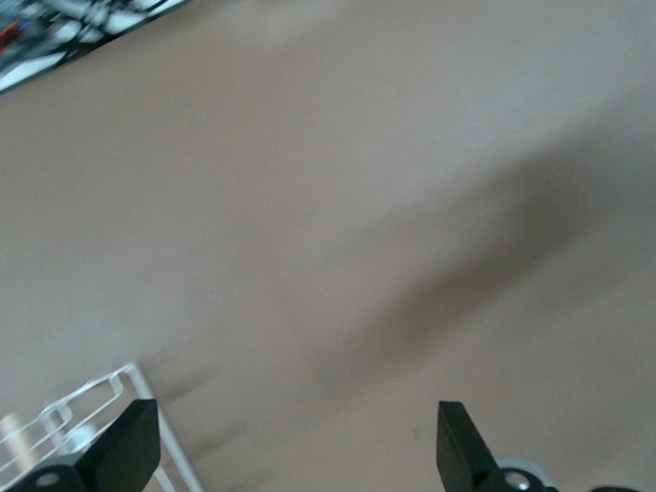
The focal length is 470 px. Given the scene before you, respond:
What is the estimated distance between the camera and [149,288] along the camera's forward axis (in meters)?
0.641

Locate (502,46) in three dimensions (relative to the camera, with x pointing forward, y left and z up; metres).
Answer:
(0.682, -0.252, 0.288)

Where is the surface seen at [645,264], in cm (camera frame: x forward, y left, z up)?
(67.9, -46.1, -2.7)

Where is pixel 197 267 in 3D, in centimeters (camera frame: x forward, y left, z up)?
(64.5, 17.8, -2.9)

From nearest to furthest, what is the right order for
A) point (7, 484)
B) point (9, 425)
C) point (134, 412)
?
point (134, 412) → point (9, 425) → point (7, 484)

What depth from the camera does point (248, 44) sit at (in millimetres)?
663

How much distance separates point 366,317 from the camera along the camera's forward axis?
655 mm

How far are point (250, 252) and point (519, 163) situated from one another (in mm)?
402

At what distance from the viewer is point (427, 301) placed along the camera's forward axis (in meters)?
0.660

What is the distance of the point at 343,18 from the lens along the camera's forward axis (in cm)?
67.1

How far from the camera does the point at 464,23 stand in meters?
0.680

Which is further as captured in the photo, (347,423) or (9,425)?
(347,423)

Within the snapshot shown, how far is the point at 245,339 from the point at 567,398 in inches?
18.26

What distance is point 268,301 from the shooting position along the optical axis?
0.649 metres

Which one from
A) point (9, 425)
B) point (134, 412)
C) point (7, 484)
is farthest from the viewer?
point (7, 484)

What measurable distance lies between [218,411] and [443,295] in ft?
1.145

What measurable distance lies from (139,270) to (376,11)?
0.494m

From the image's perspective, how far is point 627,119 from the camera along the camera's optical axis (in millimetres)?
686

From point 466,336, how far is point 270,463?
1.058ft

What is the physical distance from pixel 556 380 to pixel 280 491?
1.368ft

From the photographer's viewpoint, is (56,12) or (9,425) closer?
(9,425)

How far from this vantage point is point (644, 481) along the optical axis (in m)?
0.665

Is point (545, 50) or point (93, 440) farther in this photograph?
point (545, 50)
